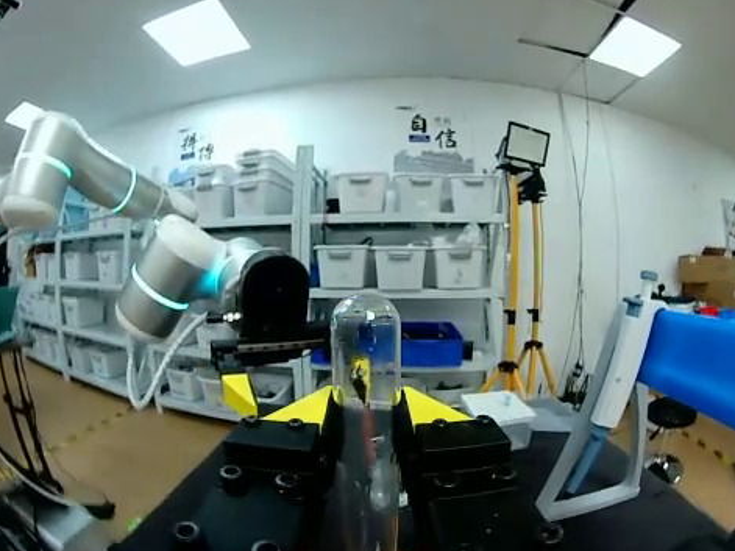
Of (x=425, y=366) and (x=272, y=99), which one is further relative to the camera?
(x=272, y=99)

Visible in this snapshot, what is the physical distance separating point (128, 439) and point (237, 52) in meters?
2.78

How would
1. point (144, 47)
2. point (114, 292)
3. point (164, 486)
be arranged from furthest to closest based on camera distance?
point (114, 292) > point (144, 47) > point (164, 486)

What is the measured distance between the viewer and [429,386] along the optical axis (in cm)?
210.4

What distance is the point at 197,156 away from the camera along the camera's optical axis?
8.097 ft

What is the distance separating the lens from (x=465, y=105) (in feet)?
7.47

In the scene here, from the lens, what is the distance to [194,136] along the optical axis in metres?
2.48

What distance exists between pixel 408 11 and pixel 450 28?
1.064ft

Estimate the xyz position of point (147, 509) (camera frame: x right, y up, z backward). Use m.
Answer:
(-0.997, -1.064, -0.947)

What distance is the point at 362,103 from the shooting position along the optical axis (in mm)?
2347

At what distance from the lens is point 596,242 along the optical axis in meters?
2.19

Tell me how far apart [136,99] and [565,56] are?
145.83 inches

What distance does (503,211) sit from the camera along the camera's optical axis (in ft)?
5.72

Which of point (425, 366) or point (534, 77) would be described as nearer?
point (425, 366)

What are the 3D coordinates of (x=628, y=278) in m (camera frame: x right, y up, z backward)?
(2.212, -0.036, -2.156)

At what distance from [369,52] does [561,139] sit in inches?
66.07

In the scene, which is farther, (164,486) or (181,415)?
(181,415)

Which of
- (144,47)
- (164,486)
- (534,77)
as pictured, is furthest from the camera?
(534,77)

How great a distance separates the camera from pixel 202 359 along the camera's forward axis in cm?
226.5

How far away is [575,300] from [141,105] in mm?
4263

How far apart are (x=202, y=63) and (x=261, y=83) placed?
57.7 centimetres

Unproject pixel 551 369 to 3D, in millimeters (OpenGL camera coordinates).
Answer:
(1430, -734, -2205)

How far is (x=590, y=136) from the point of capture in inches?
86.38
